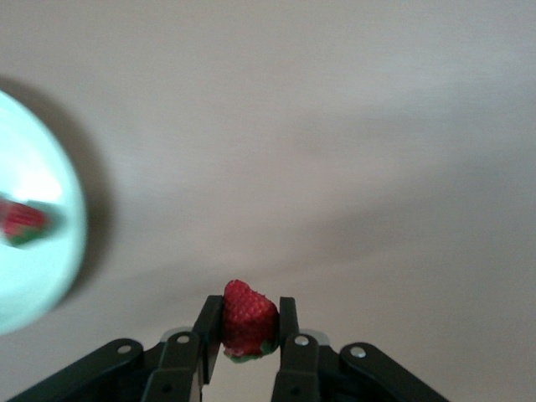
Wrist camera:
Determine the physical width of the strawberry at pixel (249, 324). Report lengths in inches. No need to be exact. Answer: 1
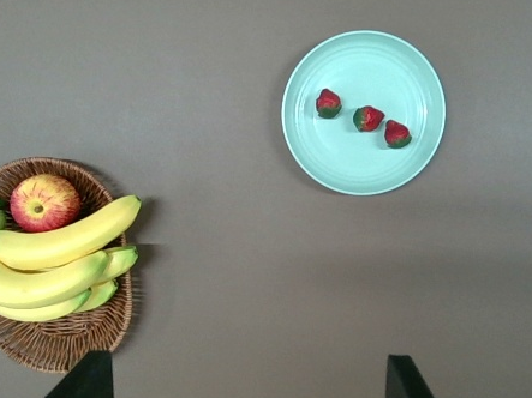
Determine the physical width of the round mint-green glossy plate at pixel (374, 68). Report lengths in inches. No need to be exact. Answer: 8
